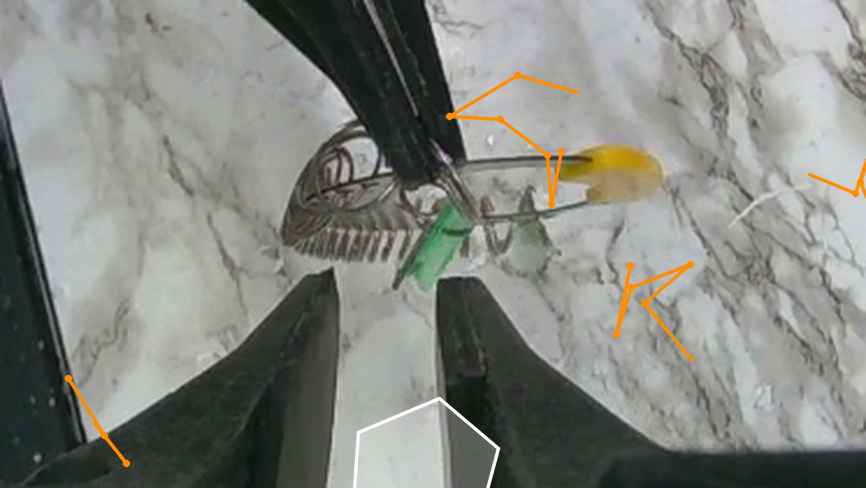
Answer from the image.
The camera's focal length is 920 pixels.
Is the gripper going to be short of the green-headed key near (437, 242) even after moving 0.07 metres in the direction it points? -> No.
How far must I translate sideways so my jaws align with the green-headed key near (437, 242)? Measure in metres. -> Right 0.01 metres.
